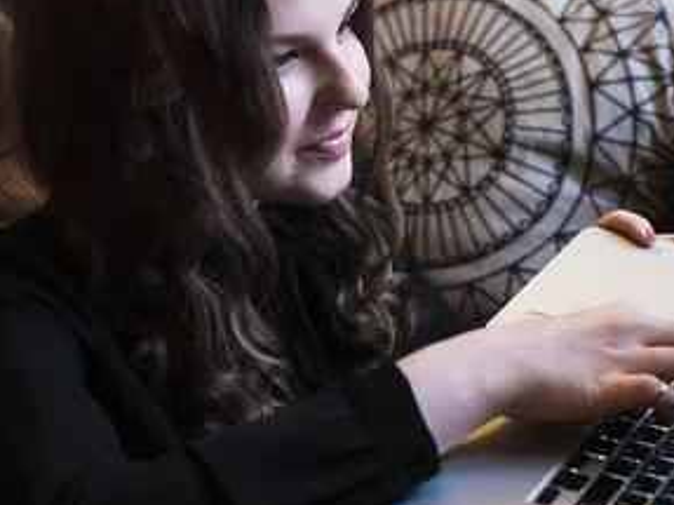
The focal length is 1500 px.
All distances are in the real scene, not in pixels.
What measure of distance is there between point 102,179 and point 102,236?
0.12 feet

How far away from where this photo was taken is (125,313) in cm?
95

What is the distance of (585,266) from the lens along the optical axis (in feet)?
3.32

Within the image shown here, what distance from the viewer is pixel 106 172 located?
0.93 metres

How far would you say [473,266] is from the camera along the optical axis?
1.53 metres

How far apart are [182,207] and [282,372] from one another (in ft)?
0.47

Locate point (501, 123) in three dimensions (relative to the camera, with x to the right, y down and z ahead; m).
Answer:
(0.17, -0.13, 1.53)

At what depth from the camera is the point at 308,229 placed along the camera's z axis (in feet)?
3.58

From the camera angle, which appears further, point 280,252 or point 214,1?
point 280,252

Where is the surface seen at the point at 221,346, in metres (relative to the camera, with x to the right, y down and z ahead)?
(-0.07, 0.06, 0.97)

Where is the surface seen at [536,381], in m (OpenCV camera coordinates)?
(0.11, 0.07, 0.82)

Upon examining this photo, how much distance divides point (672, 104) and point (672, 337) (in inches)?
28.1

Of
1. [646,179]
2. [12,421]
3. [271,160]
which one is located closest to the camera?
[12,421]

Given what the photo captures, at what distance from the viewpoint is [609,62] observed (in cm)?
153

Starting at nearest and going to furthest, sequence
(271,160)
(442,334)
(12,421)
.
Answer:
(12,421) → (271,160) → (442,334)

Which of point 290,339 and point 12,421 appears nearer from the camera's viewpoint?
point 12,421

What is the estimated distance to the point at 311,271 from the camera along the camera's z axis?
42.1 inches

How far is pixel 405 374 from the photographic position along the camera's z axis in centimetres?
81

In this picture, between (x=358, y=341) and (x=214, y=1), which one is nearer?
(x=214, y=1)

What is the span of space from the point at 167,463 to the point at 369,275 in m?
0.34

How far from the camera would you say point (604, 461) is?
82 cm

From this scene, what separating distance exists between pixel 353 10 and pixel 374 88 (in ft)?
0.40

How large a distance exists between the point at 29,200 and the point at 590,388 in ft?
2.73
